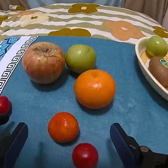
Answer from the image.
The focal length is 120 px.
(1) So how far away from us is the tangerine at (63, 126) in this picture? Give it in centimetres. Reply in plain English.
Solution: The distance between the lens and the tangerine at (63, 126) is 13.2 cm.
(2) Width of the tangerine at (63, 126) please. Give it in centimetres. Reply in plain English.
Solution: To fit around the tangerine at (63, 126), the fingers should spread 3.8 cm.
